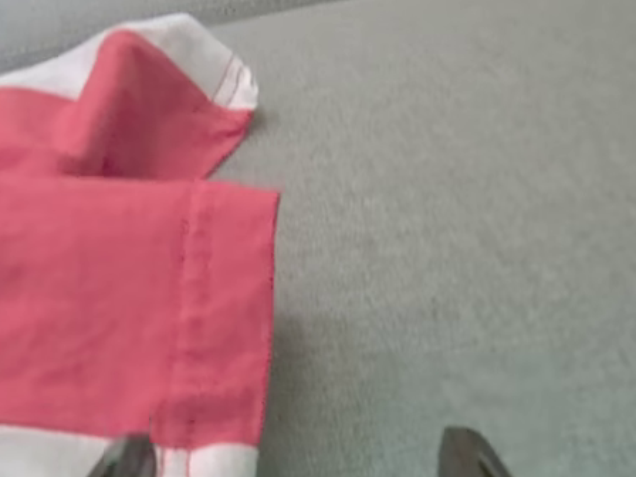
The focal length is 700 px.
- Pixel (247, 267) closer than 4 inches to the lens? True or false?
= false
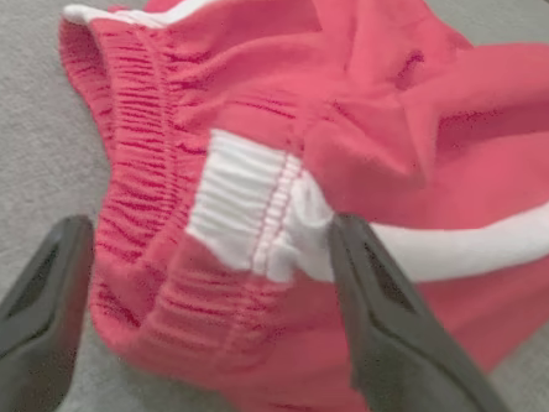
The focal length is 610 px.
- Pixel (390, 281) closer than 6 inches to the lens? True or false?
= true
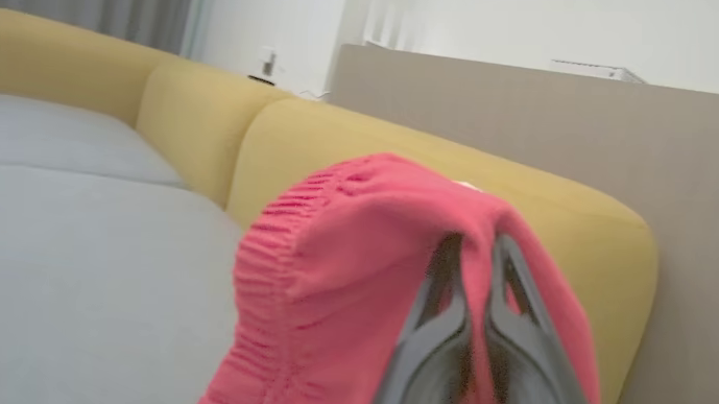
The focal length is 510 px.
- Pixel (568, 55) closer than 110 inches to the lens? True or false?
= true
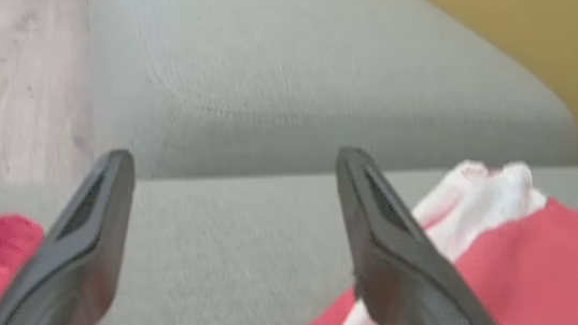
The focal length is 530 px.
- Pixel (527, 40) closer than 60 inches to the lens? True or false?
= true
